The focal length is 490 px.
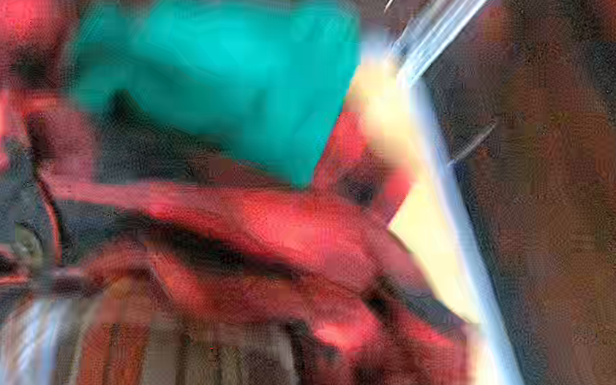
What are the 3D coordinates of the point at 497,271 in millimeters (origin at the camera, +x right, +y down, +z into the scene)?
(181, 71, 526)

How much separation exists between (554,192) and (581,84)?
8.7cm

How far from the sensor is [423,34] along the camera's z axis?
0.566m

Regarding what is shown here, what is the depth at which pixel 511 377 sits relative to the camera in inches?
19.48

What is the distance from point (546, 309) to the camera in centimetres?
48.0

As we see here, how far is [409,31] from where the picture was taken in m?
0.581

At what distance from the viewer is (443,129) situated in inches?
22.59

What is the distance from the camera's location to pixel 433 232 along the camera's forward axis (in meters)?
0.498

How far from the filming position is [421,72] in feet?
1.949

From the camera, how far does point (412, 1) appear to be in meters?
0.544

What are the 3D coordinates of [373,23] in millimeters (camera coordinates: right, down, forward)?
(69, -177, 559)

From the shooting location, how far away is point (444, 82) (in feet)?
1.868

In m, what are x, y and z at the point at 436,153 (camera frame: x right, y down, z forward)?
(0.134, -0.041, 0.566)

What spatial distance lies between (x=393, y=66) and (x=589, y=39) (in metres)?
0.205
